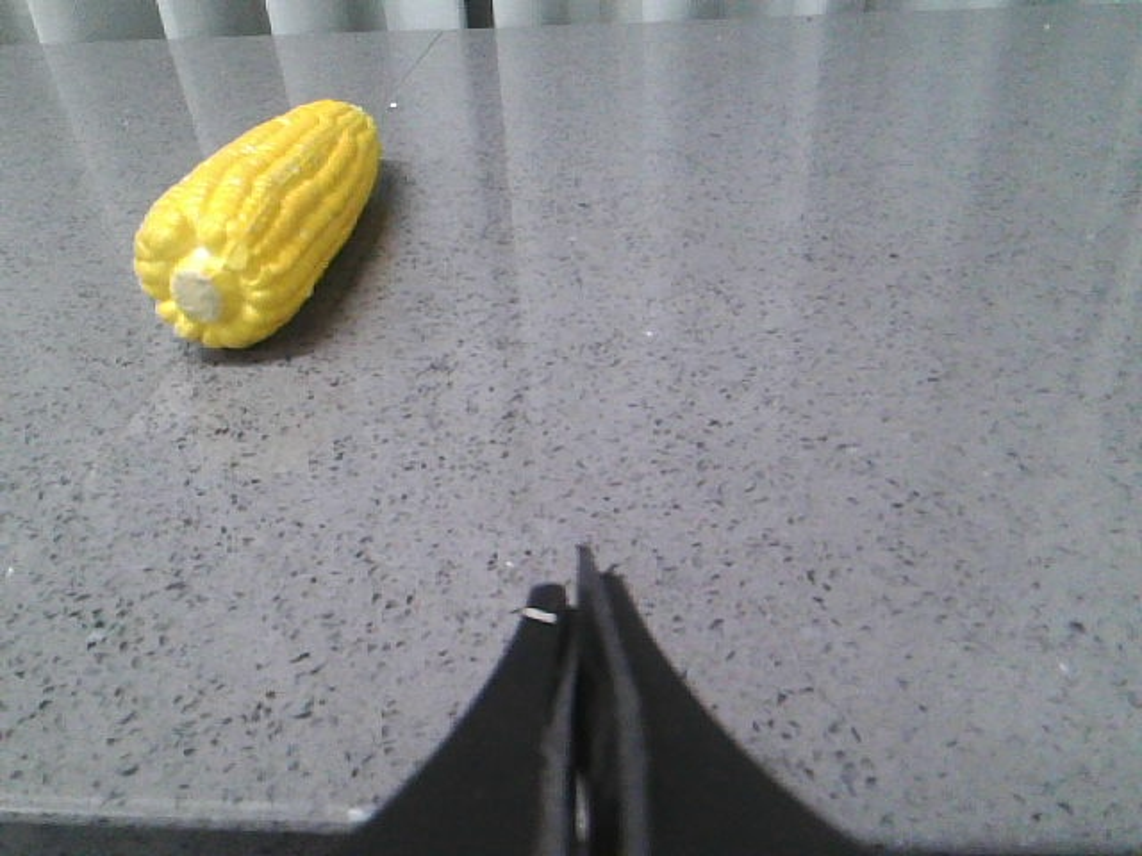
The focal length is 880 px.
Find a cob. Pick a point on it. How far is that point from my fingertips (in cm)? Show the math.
Where the fingertips would meet: pixel (587, 648), depth ≈ 11.7 cm
Cob: pixel (261, 222), depth ≈ 26.1 cm
Ahead = object depth − fingertip depth = 26.1 − 11.7 = 14.4 cm
Right of the fingertips ≈ -9.3 cm
Down from the fingertips ≈ -8.7 cm
Total distance = √(ahead² + right² + down²) = √(14.4² + (-9.3)² + (-8.7)²) = 19.2 cm
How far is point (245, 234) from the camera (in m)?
0.255
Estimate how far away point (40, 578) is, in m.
0.200
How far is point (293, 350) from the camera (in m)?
0.280
